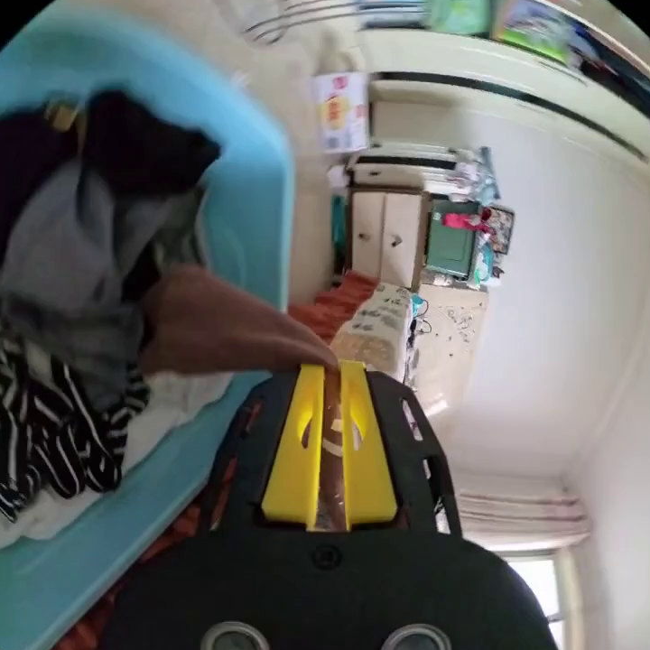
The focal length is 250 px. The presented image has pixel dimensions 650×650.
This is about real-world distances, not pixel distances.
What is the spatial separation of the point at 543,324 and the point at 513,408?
84.9 centimetres

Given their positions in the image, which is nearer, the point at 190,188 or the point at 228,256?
the point at 190,188

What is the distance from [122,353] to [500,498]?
3002 millimetres

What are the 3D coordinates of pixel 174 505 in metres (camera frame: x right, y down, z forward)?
(-0.154, 0.174, 0.185)

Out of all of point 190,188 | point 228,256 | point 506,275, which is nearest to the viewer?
point 190,188

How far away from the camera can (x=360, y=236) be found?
4.413 ft

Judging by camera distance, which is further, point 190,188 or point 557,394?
point 557,394

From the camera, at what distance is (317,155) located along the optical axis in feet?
3.384

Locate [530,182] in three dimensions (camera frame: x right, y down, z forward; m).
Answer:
(1.509, -1.130, 1.370)

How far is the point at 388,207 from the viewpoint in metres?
1.250

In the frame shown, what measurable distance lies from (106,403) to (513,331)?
2.351 m

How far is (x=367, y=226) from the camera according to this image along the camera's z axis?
1316mm

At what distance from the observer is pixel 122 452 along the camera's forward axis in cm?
18.2

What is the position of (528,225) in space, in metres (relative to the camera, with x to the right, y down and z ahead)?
(1.512, -0.807, 1.476)

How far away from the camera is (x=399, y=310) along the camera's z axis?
3.323 feet

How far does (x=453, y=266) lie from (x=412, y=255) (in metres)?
0.387

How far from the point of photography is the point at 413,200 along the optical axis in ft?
3.941

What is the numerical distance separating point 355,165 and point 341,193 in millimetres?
202

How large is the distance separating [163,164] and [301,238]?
33.42 inches

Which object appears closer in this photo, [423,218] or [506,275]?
[423,218]

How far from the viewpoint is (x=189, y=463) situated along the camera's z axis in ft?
0.783

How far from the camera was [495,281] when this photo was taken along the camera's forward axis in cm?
157.4

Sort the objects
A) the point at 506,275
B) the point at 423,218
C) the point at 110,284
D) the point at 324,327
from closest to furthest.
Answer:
the point at 110,284
the point at 324,327
the point at 423,218
the point at 506,275
